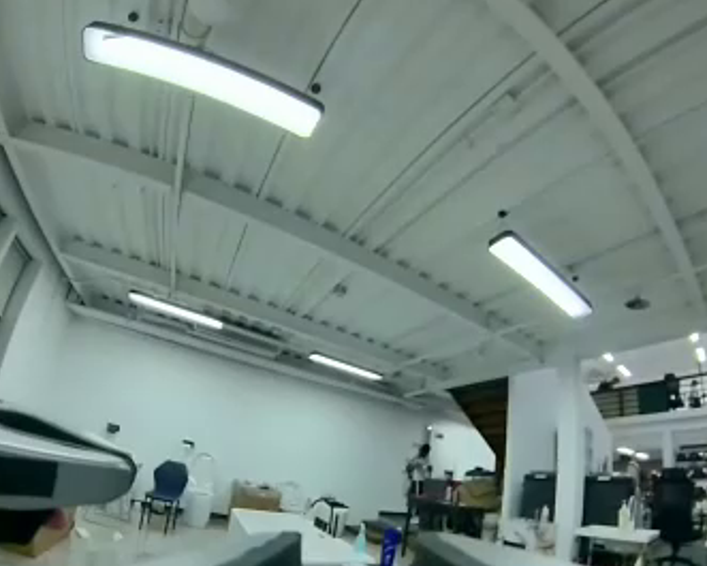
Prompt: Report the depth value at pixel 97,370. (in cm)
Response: 397.3 centimetres

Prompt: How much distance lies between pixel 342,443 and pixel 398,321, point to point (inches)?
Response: 106.2 inches

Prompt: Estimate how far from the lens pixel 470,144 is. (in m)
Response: 1.810 metres

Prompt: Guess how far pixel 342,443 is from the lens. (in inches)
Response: 201.5 inches

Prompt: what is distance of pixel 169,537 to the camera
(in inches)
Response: 101.4 inches

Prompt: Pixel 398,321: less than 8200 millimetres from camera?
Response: Yes

